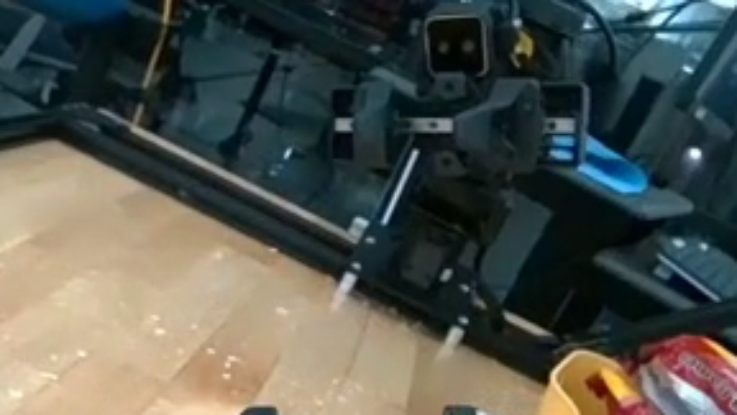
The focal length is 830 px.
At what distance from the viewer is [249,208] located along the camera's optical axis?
808 millimetres

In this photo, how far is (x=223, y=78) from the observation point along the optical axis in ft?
11.666

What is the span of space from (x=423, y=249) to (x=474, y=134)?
0.182 meters

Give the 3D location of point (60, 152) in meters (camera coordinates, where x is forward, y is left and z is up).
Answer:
(0.750, 0.286, 0.051)

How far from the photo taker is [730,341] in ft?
3.510

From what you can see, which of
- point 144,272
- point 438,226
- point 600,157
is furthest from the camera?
point 600,157

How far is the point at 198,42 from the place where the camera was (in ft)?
11.609

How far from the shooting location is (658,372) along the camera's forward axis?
524mm

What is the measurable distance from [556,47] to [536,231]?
602mm

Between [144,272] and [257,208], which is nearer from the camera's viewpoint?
[144,272]

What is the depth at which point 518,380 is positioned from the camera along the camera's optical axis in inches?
29.10

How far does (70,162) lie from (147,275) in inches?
7.99

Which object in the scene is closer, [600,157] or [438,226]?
[438,226]

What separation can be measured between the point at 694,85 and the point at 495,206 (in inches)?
20.87

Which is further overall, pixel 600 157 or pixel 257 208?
pixel 600 157

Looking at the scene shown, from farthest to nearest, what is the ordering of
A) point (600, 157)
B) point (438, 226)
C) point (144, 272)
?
point (600, 157) → point (438, 226) → point (144, 272)

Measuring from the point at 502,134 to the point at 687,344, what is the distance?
184 millimetres

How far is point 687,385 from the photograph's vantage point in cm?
50.8

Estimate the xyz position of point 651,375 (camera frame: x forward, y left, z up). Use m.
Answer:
(0.527, -0.174, -0.105)

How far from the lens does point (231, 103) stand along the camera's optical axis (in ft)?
11.715

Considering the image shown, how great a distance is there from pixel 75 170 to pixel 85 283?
0.221m

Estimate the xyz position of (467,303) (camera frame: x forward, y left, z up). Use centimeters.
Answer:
(76.2, -8.7, -8.8)

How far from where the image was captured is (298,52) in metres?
3.546
